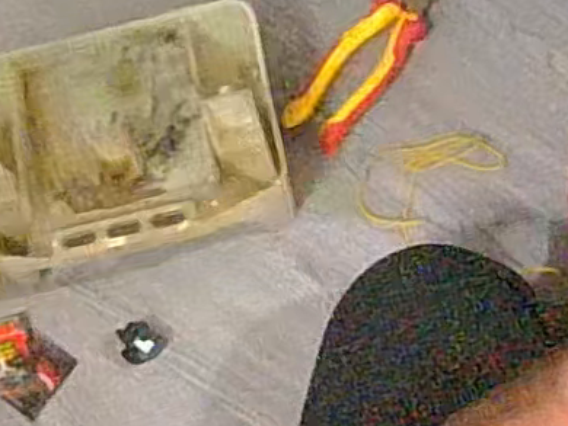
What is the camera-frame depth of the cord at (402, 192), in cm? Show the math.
Edges: (365, 222), (478, 133)
True size across the view ≈ 11.1 cm
Size in pixels = √((478 - 365)² + (222 - 133)²) = 144 px
Focal length ≈ 860 px
Distance = focal length × true size / size in pixels = 860 × 11.1 / 144 = 66.3 cm
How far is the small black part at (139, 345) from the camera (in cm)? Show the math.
Edges: (117, 341), (169, 341)
True size across the view ≈ 3.9 cm
Size in pixels = 169 - 117 = 52 px
Distance = focal length × true size / size in pixels = 860 × 3.9 / 52 = 64.5 cm
